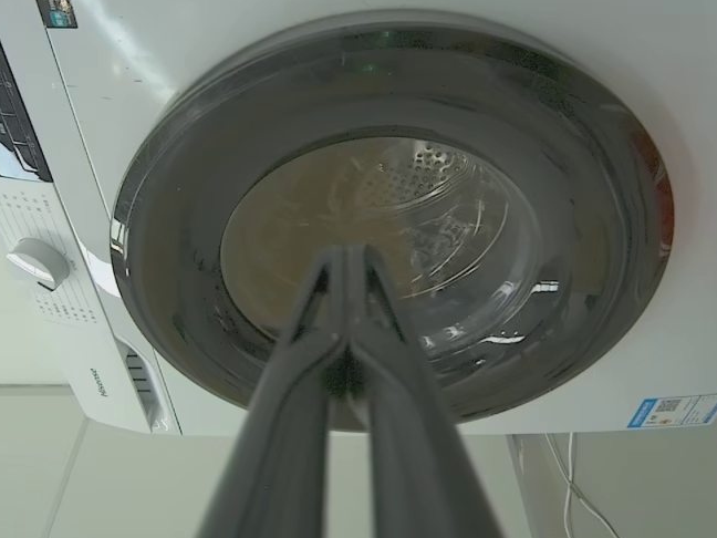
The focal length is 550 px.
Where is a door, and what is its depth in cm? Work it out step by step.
Position in the image: (611, 203)
Edges: (121, 196), (668, 230)
Apparent size = √((668 − 121)² + (230 − 196)²) = 548 px
Real size ≈ 44.6 cm
Depth = focal length × real size / apparent size = 550 × 44.6 / 548 = 44.8 cm
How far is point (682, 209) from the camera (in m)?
0.493
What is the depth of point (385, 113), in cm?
39.8
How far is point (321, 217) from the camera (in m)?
0.546
